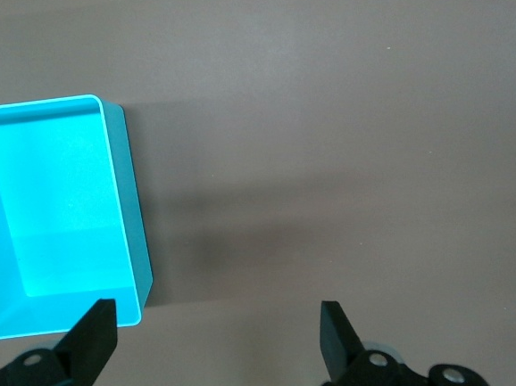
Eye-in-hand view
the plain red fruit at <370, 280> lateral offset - Not in the image.
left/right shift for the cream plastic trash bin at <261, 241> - Not visible.
